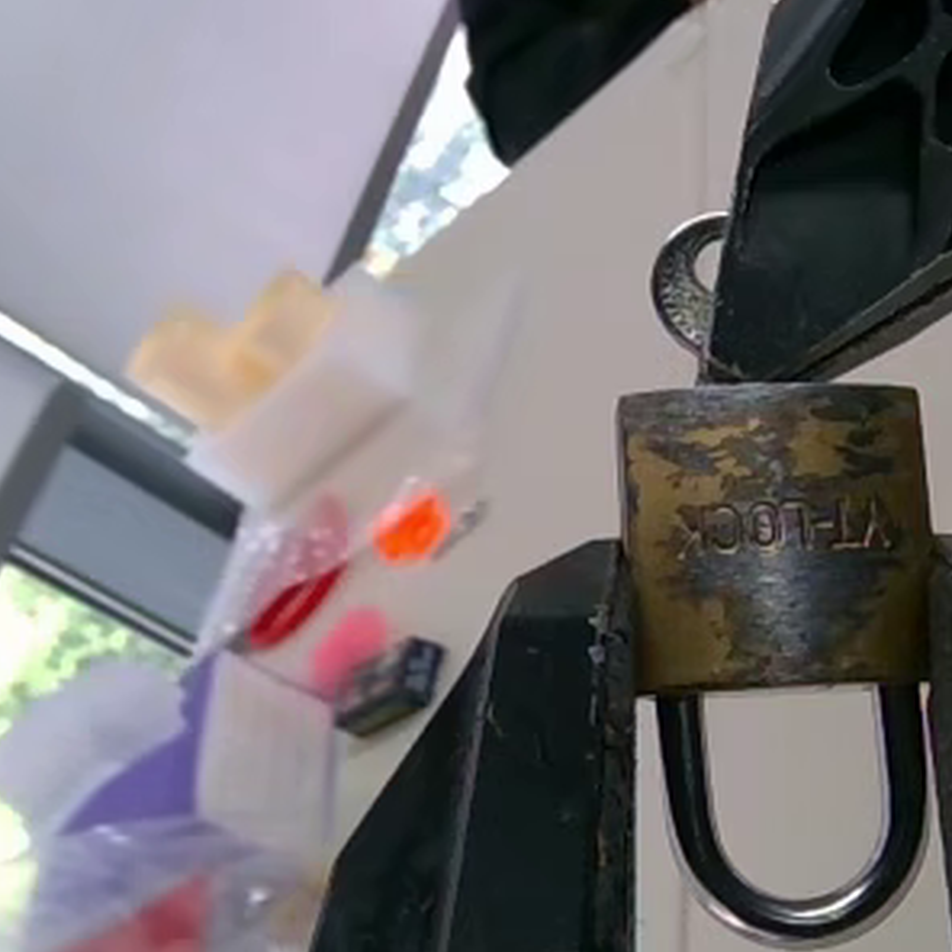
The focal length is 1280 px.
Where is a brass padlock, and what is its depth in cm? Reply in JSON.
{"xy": [776, 532], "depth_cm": 10.0}
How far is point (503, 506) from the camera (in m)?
0.53
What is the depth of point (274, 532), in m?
0.71
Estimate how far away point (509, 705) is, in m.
0.07
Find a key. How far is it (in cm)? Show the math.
Position in the image: (689, 287)
Opposite edges: (674, 338), (692, 220)
Size in pixels = √((692 − 674)² + (338 − 220)²) = 119 px
Real size ≈ 1.1 cm
Distance from the camera = focal length × real size / size in pixels = 1280 × 1.1 / 119 = 11.8 cm
